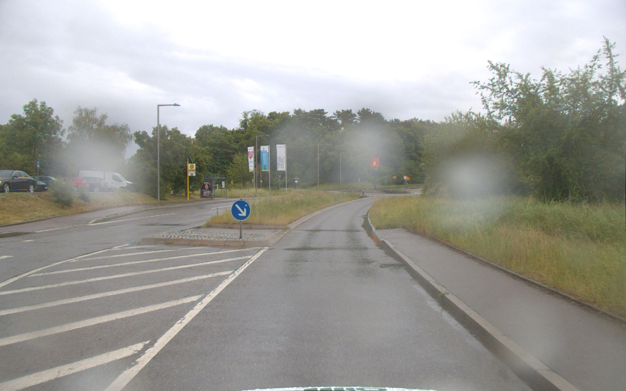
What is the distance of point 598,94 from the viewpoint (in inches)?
945

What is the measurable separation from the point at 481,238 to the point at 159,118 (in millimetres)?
38470

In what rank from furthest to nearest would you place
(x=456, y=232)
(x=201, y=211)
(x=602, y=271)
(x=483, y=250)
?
(x=201, y=211) → (x=456, y=232) → (x=483, y=250) → (x=602, y=271)

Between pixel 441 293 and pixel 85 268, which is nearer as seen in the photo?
pixel 441 293

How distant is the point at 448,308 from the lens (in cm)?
751

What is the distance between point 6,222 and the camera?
65.0 ft

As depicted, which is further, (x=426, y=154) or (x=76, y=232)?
(x=426, y=154)

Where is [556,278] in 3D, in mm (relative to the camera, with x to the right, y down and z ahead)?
(3511, 1212, 7750)

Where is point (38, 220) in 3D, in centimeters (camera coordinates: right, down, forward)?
(-1185, 115, 2234)

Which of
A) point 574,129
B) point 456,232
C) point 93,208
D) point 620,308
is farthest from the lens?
point 93,208

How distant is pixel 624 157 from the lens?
78.2 feet

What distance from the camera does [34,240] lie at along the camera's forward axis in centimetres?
1550

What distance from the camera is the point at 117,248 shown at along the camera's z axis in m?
13.4

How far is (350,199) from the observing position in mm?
64454

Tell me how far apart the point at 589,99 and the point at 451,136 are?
16.5 meters

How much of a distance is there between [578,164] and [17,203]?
1020 inches

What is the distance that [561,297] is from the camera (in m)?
6.87

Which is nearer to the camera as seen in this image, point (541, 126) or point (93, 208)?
point (541, 126)

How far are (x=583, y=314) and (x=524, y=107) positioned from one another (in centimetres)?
2111

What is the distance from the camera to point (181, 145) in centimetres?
4969

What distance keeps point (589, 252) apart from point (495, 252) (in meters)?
2.43

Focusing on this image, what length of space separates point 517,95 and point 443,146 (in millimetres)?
13765

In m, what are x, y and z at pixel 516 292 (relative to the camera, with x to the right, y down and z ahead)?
(2.83, 1.35, 7.49)
